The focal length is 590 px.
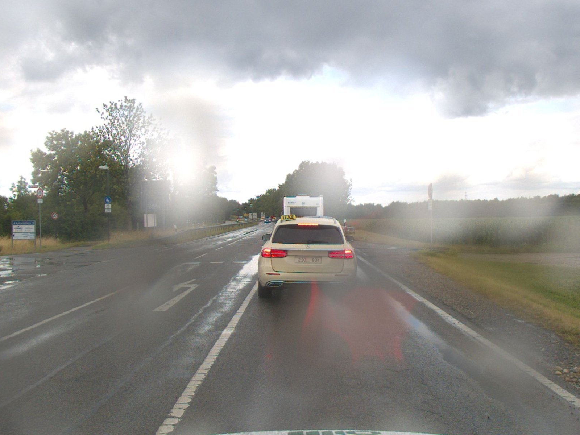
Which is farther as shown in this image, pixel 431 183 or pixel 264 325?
pixel 431 183

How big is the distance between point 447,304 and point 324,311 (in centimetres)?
246

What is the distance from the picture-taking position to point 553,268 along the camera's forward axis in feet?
68.4

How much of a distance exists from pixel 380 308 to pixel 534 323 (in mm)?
2437

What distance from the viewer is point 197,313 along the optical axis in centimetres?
931

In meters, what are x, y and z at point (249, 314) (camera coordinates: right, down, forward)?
(-0.63, 1.44, 9.14)

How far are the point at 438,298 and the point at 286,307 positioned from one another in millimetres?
3227

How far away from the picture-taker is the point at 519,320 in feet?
30.2

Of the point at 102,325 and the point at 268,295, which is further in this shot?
the point at 268,295

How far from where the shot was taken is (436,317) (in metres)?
8.89

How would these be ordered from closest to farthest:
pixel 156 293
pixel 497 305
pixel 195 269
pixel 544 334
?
pixel 544 334 < pixel 497 305 < pixel 156 293 < pixel 195 269

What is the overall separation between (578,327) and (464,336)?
2153mm

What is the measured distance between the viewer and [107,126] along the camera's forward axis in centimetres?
5238

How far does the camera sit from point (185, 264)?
1935 centimetres

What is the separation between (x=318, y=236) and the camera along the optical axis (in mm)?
10039

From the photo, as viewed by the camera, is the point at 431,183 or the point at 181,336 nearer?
the point at 181,336

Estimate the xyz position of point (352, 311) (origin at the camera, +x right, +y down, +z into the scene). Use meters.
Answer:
(1.01, 1.46, 9.48)

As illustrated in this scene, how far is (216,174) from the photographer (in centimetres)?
6981

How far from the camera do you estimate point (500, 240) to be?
3414 centimetres

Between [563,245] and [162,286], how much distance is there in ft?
90.4

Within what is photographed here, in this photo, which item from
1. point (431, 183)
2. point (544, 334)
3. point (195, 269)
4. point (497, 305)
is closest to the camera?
point (544, 334)

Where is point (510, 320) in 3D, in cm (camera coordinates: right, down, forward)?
(351, 156, 927)

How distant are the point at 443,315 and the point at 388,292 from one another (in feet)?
8.96
